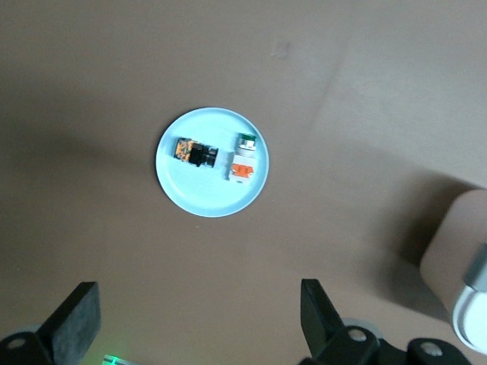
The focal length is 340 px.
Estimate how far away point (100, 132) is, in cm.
56.9
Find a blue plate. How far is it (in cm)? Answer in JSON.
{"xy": [201, 189], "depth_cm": 58.9}
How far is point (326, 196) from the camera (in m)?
0.59
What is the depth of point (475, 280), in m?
0.46
